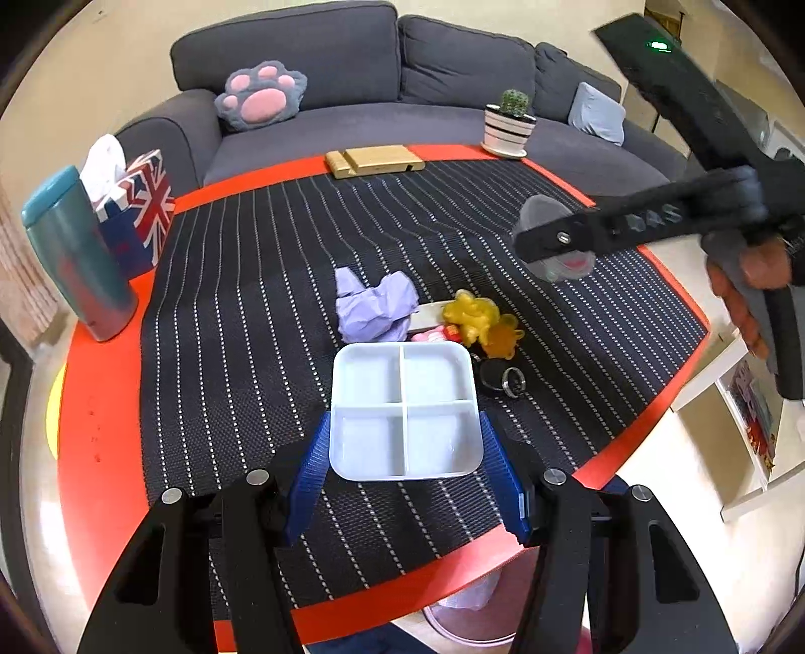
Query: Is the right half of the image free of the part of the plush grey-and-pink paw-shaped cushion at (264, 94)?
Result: Yes
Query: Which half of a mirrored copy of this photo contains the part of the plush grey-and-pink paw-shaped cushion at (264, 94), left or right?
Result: Right
